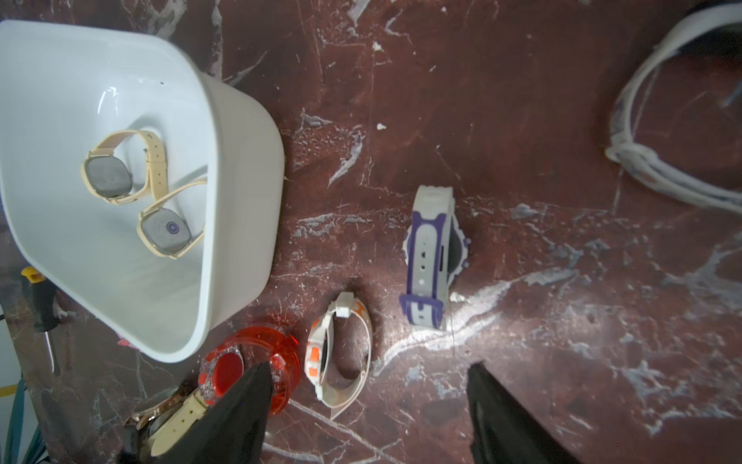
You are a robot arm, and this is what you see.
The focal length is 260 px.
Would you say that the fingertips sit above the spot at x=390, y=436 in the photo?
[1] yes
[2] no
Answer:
1
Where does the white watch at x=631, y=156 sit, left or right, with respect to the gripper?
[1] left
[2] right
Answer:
2
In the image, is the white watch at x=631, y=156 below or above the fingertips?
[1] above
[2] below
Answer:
1
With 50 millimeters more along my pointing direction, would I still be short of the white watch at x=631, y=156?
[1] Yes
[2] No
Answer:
2
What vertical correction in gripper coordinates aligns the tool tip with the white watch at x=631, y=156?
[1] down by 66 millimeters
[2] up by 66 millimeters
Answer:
2
